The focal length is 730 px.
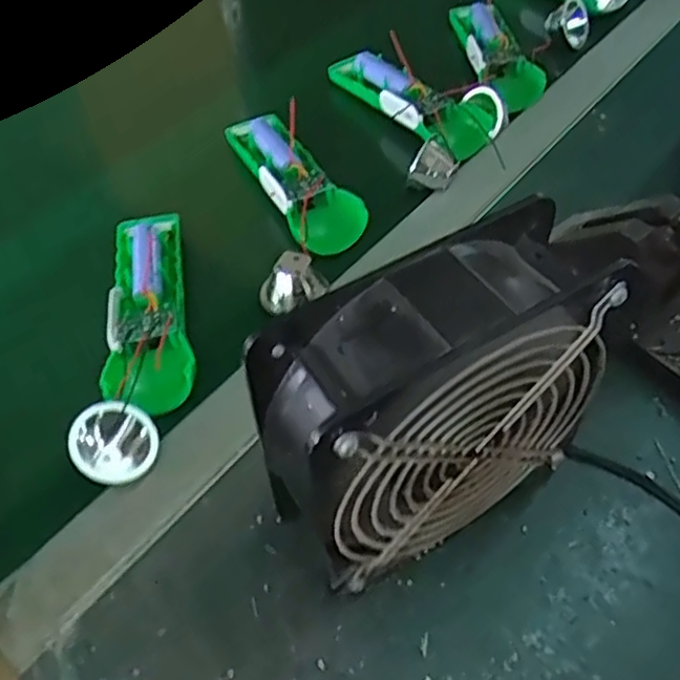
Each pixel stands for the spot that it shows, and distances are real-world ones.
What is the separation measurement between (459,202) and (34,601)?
1.079 feet

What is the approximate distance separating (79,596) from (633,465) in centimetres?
28.3

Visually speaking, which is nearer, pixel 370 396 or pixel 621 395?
pixel 370 396

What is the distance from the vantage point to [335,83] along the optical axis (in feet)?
1.845

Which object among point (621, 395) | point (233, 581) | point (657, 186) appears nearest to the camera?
point (233, 581)

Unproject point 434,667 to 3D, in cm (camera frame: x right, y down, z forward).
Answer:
(4.2, 14.5, 32.2)

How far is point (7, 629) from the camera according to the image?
331 millimetres

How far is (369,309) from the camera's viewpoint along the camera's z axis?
26.2 cm

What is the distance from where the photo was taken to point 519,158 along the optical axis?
18.72 inches

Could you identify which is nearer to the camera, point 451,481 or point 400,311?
point 400,311

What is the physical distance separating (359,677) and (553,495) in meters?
0.132

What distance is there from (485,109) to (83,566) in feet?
1.222

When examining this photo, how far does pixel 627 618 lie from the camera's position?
33.2 cm

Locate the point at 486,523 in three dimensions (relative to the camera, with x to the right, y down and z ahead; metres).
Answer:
(0.073, 0.091, 0.363)

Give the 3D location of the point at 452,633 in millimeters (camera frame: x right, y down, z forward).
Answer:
(51, 134, 331)

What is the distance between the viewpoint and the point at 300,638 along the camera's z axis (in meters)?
0.333

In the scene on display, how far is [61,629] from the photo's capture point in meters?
0.334

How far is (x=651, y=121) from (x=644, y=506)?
0.252m

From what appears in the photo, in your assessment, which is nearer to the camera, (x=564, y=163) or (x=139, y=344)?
(x=139, y=344)

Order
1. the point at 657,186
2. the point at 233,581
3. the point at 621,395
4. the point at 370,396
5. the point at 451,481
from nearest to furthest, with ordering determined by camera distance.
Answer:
the point at 370,396 → the point at 451,481 → the point at 233,581 → the point at 621,395 → the point at 657,186

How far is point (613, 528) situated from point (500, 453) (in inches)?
3.51

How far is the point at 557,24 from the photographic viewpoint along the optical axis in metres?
0.533

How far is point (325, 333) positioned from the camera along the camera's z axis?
26.6cm
